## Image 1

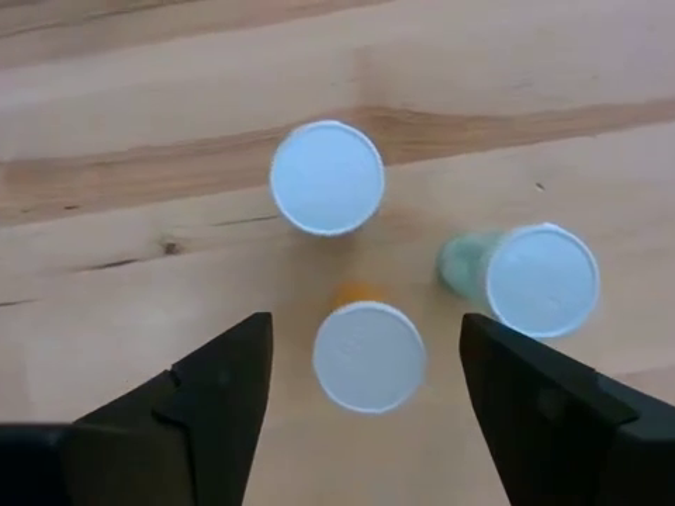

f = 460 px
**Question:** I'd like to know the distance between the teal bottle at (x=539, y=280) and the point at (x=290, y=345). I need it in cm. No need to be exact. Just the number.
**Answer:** 9

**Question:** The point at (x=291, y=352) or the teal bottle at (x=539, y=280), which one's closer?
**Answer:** teal bottle at (x=539, y=280)

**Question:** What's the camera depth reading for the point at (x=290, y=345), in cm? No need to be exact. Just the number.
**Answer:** 16

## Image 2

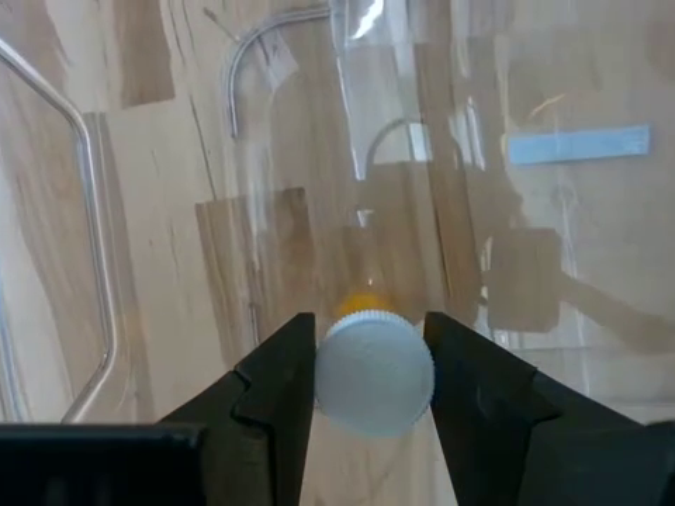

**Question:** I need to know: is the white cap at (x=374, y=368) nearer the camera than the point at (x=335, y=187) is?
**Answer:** yes

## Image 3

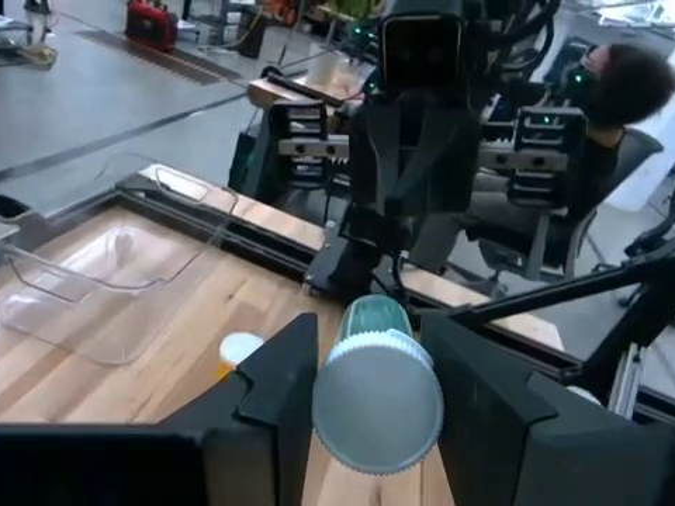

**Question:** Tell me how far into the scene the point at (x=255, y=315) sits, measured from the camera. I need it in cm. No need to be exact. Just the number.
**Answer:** 56

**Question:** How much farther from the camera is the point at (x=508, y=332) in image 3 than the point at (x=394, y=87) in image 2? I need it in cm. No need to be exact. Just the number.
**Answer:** 53

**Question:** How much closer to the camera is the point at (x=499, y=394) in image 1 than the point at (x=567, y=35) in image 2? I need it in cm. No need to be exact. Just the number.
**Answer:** 6

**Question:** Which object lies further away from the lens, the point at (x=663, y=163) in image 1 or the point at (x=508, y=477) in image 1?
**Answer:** point at (x=663, y=163) in image 1

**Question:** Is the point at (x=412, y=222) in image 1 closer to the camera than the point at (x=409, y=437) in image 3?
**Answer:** no

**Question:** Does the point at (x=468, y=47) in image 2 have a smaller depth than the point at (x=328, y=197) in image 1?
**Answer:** no

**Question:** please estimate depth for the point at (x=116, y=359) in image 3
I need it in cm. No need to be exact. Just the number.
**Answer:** 44

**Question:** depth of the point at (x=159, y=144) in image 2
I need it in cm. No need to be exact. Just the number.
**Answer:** 17

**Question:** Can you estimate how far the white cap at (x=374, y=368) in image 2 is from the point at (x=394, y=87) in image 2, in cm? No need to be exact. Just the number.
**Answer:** 10

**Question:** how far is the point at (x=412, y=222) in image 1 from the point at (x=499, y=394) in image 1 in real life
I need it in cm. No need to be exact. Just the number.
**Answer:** 8

